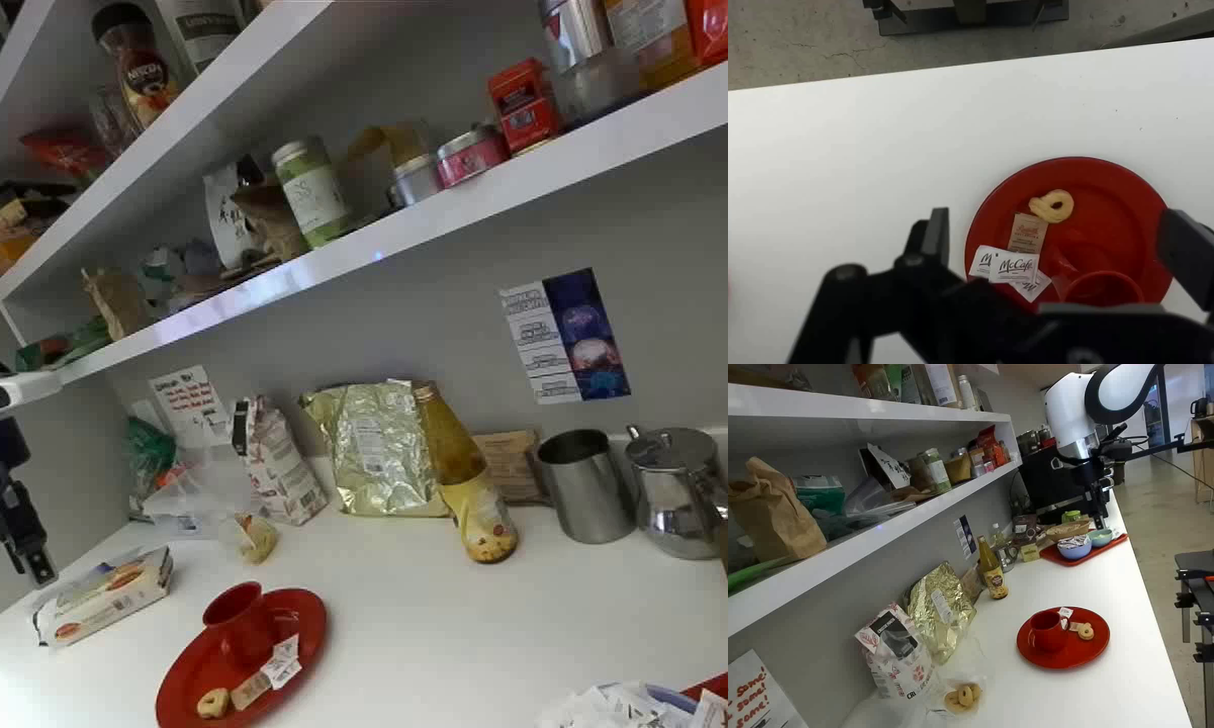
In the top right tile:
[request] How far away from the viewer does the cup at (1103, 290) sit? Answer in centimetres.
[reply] Approx. 48.7 centimetres
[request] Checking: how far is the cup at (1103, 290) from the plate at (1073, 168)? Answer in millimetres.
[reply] Approx. 171 millimetres
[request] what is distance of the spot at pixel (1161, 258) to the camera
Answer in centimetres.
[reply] Approx. 15.7 centimetres
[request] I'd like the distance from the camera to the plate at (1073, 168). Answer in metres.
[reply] Approx. 0.442 metres
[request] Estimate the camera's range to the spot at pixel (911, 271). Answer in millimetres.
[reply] Approx. 110 millimetres
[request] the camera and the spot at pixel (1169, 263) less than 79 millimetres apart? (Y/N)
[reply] N
